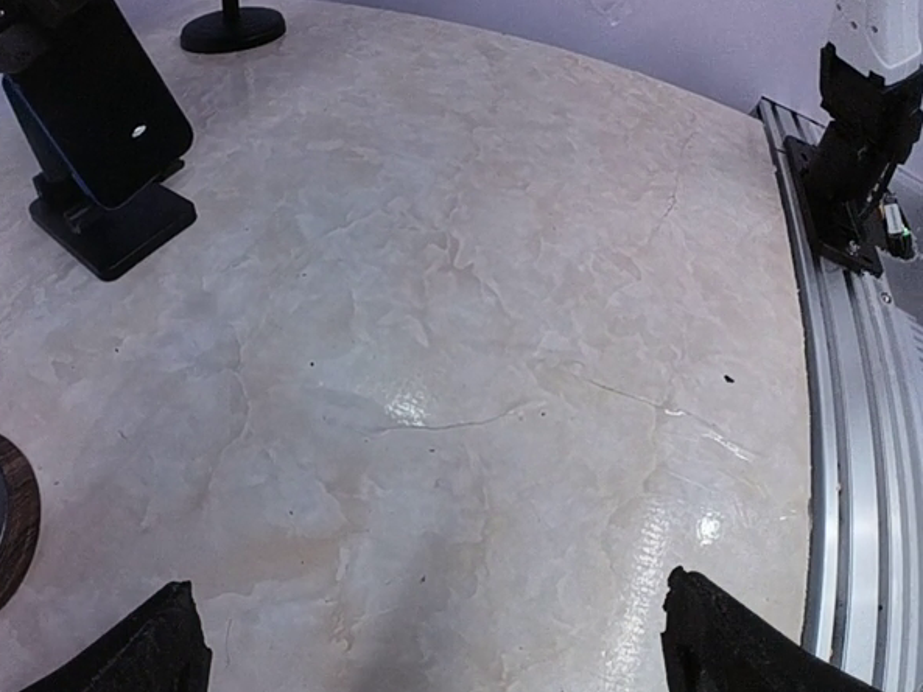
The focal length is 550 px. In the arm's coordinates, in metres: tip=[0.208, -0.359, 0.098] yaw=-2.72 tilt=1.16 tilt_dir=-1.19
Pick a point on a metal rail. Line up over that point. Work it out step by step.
Metal rail: at (861, 436)
Going straight down, the gripper lands at: (413, 668)
Error right in the picture: about 0.246 m
Error up in the picture: about 0.086 m
Picture right, in the arm's axes = (cos(yaw), sin(yaw)) = (cos(-2.72), sin(-2.72)) = (-0.912, -0.409)
Picture up, in the arm's axes = (-sin(yaw), cos(yaw)) = (0.409, -0.912)
Move = error right * picture right + error up * picture up = 0.246 * (-0.912, -0.409) + 0.086 * (0.409, -0.912) = (-0.189, -0.179) m
New position = tip + move = (0.208, -0.359) + (-0.189, -0.179) = (0.019, -0.538) m
Length of the move = sqrt((-0.189)^2 + (-0.179)^2) = 0.260 m
Already lined up (within 0.02 m)? 0.260 >= 0.02, so no
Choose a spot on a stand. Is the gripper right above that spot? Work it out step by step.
Stand: at (114, 227)
Going straight down, the gripper lands at: (413, 668)
Error right in the picture: about -0.173 m
Error up in the picture: about 0.212 m
Picture right, in the arm's axes = (cos(yaw), sin(yaw)) = (cos(-2.72), sin(-2.72)) = (-0.912, -0.409)
Picture up, in the arm's axes = (-sin(yaw), cos(yaw)) = (0.409, -0.912)
Move = error right * picture right + error up * picture up = -0.173 * (-0.912, -0.409) + 0.212 * (0.409, -0.912) = (0.244, -0.123) m
New position = tip + move = (0.208, -0.359) + (0.244, -0.123) = (0.452, -0.482) m
Length of the move = sqrt(0.244^2 + (-0.123)^2) = 0.273 m
Lined up (within 0.02 m)? 0.273 >= 0.02, so no
